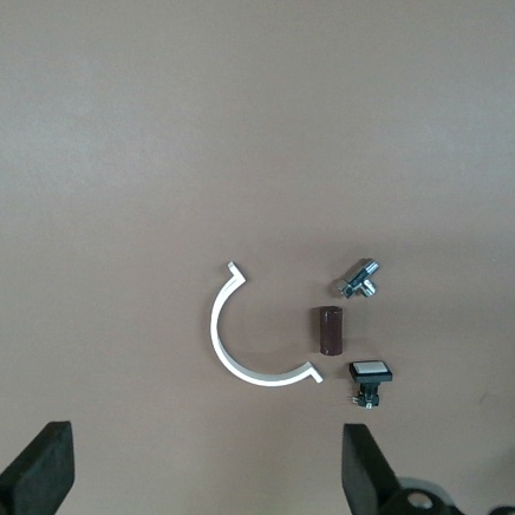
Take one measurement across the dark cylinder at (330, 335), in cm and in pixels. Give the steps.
Real span ~ 6.5 cm
Opposite edges: (330, 306), (330, 354)
Span in the image = 354 - 306 = 48 px
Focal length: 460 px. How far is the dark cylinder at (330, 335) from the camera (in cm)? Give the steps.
Distance from the camera = focal length * real span / span in the image = 460 * 6.5 / 48 = 62.3 cm
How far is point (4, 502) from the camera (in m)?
0.111
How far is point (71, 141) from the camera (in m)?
0.562
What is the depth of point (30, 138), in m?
0.559
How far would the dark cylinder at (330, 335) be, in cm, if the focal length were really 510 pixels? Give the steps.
Distance from the camera = focal length * real span / span in the image = 510 * 6.5 / 48 = 69.1 cm
